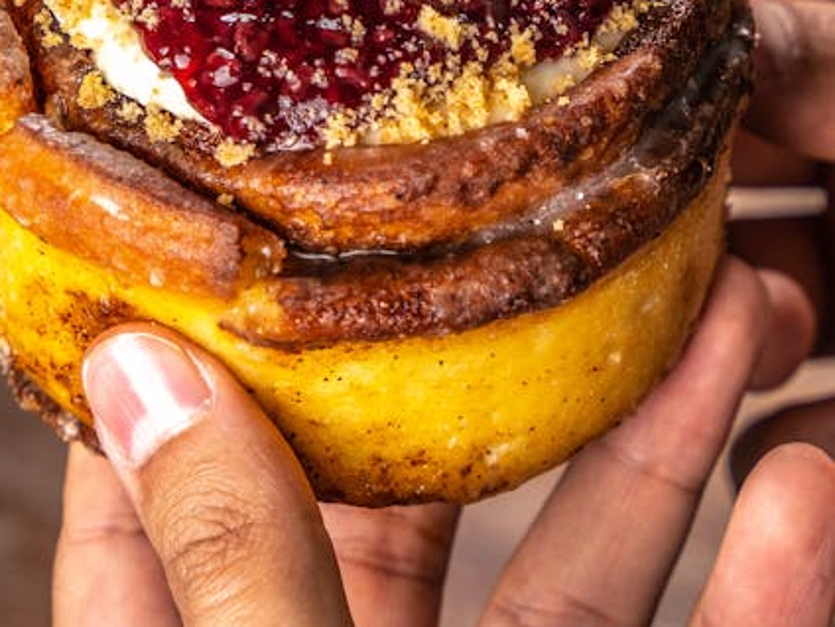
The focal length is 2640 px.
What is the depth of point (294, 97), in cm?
30.5
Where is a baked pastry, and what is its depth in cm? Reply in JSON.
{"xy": [343, 85], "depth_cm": 30.5}
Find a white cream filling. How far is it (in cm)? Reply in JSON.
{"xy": [174, 99], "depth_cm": 31.0}
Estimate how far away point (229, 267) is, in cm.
30.2
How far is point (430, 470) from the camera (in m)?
0.32
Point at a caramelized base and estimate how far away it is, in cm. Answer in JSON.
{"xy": [371, 383], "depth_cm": 31.2}
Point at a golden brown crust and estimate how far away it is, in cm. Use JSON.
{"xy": [355, 198], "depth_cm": 30.3}
